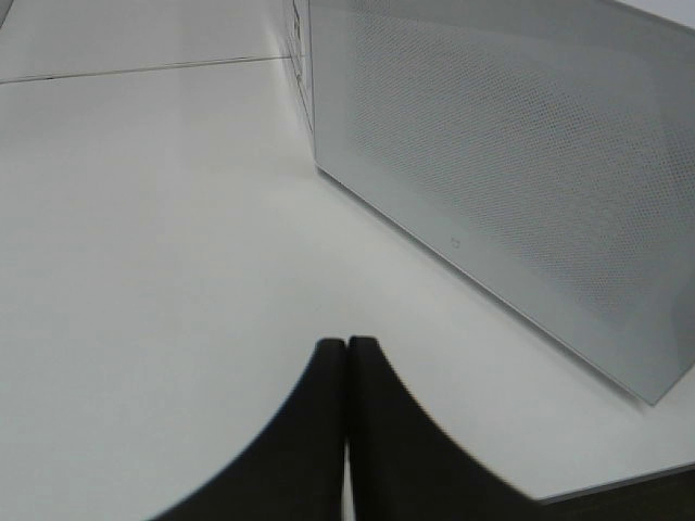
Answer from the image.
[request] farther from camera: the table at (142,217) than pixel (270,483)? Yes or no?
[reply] yes
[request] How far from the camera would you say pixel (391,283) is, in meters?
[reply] 0.429 m
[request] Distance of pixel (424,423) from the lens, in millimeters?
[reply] 82 mm
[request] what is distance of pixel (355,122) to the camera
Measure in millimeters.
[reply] 441 mm
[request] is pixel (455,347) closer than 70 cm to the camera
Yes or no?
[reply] yes
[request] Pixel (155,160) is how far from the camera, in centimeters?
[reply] 52.9 cm
